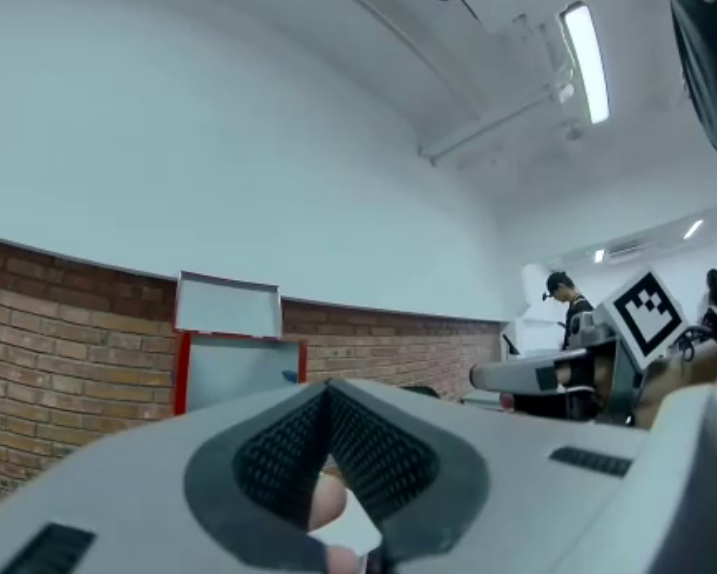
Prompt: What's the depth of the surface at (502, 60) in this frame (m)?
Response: approx. 1.492 m

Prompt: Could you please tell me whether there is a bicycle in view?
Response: No, there isn't.

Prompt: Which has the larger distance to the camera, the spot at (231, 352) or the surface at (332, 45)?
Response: the surface at (332, 45)

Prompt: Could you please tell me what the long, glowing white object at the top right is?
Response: A ceiling light

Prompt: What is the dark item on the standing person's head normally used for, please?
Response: Covering or shading the head

